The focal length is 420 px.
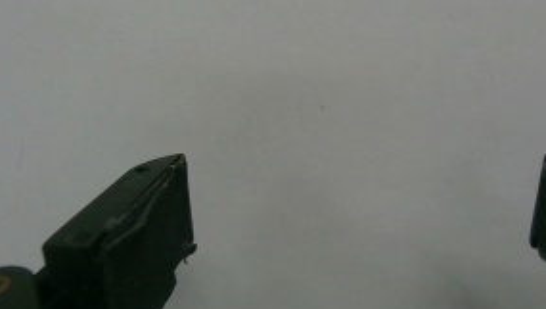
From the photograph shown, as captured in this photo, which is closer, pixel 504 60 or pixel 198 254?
pixel 198 254

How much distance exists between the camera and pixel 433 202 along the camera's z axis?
13.6 cm

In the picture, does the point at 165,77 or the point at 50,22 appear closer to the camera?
the point at 165,77

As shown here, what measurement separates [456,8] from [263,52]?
0.09 m

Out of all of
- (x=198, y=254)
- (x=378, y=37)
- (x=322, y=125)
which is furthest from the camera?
(x=378, y=37)

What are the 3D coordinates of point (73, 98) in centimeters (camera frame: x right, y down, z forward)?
(-7.3, -2.1, 16.4)

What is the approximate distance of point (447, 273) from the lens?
12.4 centimetres

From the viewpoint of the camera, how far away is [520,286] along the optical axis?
0.395 feet

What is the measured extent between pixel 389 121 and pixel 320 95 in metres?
0.03

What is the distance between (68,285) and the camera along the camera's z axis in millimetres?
68

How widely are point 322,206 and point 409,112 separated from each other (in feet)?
0.17

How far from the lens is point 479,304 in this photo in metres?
0.12

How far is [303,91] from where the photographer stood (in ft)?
0.53

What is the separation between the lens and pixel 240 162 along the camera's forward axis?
0.15m

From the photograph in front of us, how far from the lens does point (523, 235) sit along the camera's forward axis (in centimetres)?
12.8

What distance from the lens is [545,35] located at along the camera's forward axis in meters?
0.17

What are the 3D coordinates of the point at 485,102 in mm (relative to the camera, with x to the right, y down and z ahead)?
(84, -21, 155)

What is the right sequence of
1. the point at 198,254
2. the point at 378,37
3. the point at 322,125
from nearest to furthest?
the point at 198,254 → the point at 322,125 → the point at 378,37

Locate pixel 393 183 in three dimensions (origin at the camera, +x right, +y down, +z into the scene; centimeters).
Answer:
(4.2, 1.0, 14.0)

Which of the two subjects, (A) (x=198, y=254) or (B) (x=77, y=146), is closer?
(A) (x=198, y=254)

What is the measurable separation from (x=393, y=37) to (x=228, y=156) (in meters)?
0.09

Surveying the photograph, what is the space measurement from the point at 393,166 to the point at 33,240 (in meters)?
0.12

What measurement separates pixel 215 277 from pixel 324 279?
0.107 ft
